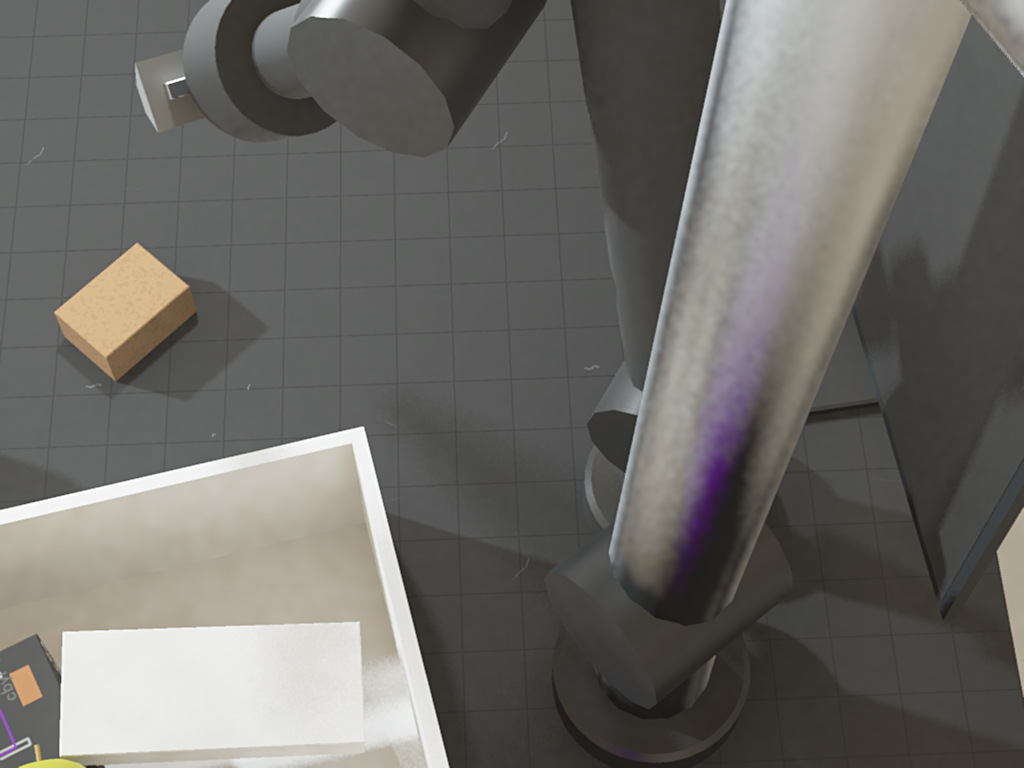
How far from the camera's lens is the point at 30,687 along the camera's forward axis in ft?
3.463

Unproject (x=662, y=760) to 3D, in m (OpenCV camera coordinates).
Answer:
(0.090, 0.225, 1.079)

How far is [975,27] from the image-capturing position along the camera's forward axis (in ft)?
2.868

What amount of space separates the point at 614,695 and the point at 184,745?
0.833ft

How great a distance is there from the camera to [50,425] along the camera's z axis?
4.004ft

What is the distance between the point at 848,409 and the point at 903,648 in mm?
171

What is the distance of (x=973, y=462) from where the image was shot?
3.178 ft

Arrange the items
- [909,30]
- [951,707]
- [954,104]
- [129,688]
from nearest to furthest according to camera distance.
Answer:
[909,30] → [954,104] → [129,688] → [951,707]

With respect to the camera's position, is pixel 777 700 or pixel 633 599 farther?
pixel 777 700

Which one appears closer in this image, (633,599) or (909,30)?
(909,30)

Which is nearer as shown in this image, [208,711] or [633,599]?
[633,599]

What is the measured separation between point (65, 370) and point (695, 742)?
499 mm

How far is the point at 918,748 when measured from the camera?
111.6cm

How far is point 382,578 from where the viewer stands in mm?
1103

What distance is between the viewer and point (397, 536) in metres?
1.182

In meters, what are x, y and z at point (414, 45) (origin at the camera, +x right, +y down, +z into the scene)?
(-0.040, -0.140, 0.747)

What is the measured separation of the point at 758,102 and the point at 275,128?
1.419 feet

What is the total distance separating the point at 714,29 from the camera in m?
0.786

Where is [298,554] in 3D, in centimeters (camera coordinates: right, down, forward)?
(-13.9, 11.1, 117.3)

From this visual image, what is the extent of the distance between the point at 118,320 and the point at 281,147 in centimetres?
19.6

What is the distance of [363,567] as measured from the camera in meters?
1.169

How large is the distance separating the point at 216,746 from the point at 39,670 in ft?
0.394

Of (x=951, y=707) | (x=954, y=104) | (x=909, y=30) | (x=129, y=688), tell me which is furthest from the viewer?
(x=951, y=707)
